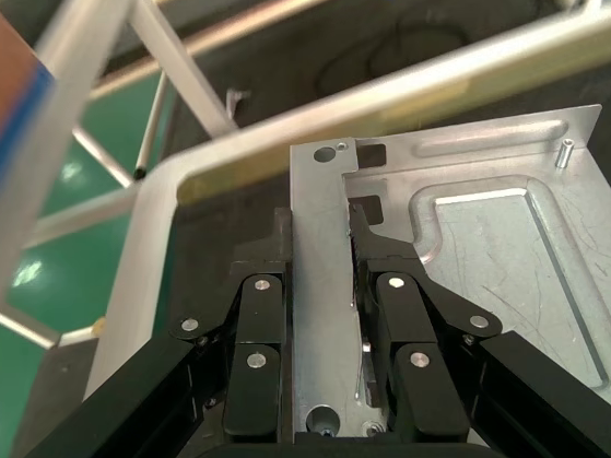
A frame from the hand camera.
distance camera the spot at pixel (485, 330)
106 millimetres.
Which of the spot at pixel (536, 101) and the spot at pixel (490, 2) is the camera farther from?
The spot at pixel (490, 2).
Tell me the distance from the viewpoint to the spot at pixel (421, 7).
1246 millimetres.
